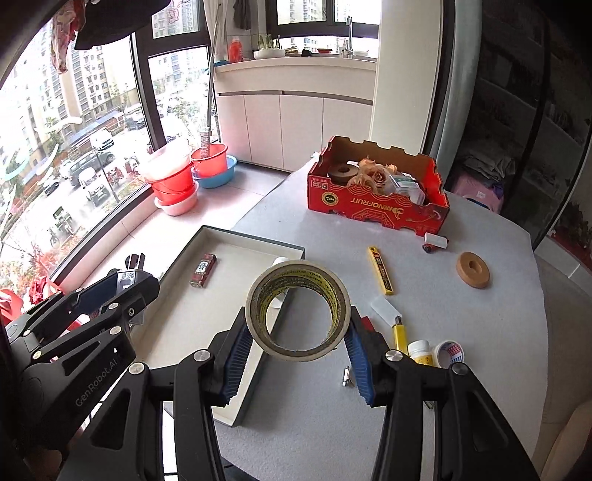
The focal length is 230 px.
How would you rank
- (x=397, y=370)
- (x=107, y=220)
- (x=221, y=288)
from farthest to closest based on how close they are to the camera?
(x=107, y=220)
(x=221, y=288)
(x=397, y=370)

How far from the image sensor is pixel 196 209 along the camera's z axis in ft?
4.617

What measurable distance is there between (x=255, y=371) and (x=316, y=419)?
0.329ft

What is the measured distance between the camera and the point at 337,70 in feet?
3.007

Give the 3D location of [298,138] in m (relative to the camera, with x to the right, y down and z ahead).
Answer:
(0.015, -0.639, 1.333)

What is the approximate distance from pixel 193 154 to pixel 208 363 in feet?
5.726

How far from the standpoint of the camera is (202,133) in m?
1.385

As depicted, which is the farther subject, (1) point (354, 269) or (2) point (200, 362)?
(1) point (354, 269)

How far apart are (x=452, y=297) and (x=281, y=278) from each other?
364 mm

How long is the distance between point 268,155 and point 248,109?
369 mm

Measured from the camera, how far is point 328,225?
0.461 meters

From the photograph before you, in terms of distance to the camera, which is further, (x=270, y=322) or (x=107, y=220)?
(x=107, y=220)

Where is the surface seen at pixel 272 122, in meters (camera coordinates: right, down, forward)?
(-0.154, -0.770, 1.337)

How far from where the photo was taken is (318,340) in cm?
29.7

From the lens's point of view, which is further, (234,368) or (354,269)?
(354,269)

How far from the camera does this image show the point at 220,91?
4.381 ft

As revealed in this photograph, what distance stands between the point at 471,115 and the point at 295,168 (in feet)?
3.912

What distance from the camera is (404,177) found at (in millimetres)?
461

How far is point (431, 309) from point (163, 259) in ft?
4.096

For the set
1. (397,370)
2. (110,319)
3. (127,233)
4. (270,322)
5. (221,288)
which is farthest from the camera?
(127,233)

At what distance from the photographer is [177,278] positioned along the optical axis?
36.7 cm

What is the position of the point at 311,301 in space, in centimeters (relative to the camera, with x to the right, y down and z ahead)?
(2.3, 9.3, 34.2)

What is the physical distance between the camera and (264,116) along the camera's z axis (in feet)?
4.355
